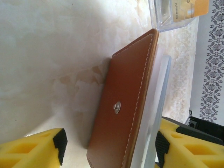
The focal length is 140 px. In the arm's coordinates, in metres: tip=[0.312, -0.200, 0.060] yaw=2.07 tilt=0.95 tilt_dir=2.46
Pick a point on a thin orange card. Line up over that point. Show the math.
Thin orange card: pixel (194, 7)
Going straight down, the gripper lands at: (110, 135)
Gap right in the picture ≈ 0.204 m
Gap up in the picture ≈ 0.144 m
Picture right, in the arm's axes = (cos(yaw), sin(yaw)) = (cos(2.07), sin(2.07)) = (-0.479, 0.878)
Picture up, in the arm's axes = (-sin(yaw), cos(yaw)) = (-0.878, -0.479)
Move = gap right × picture right + gap up × picture up = 0.204 × (-0.479, 0.878) + 0.144 × (-0.878, -0.479) = (-0.224, 0.110) m
New position = tip + move = (0.312, -0.200) + (-0.224, 0.110) = (0.088, -0.090) m
Distance to move = √((-0.224)² + 0.110²) = 0.250 m
Lined up before moving (within 0.02 m)? 0.250 ≥ 0.02, so no
